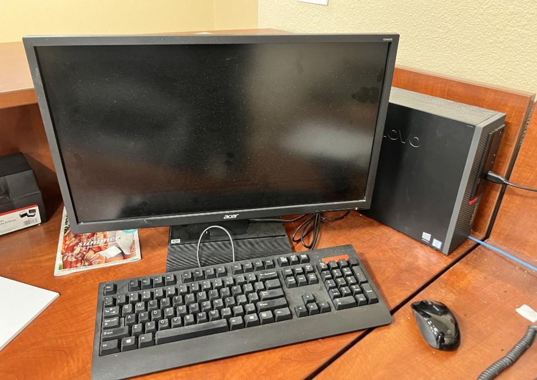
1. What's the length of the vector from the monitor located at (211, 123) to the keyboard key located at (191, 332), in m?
I'd say 0.34 metres.
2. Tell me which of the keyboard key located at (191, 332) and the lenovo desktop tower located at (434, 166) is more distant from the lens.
The lenovo desktop tower.
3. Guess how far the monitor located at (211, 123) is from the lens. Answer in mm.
923 millimetres or so.
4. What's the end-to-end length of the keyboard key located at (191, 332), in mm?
It comes to about 114 millimetres.
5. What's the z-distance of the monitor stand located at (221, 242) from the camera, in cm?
It's roughly 104 centimetres from the lens.
